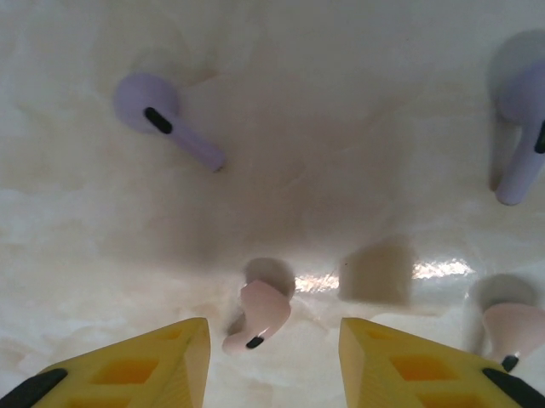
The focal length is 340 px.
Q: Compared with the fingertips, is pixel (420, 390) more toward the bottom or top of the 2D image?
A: Bottom
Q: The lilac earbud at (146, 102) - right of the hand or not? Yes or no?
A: No
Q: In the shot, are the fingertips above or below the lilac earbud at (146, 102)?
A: Below
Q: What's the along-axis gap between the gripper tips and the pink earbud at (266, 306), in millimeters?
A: 7 mm
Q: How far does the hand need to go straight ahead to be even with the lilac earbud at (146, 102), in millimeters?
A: 15 mm
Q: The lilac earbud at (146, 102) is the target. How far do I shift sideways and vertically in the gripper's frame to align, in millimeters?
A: Left by 31 mm and up by 60 mm
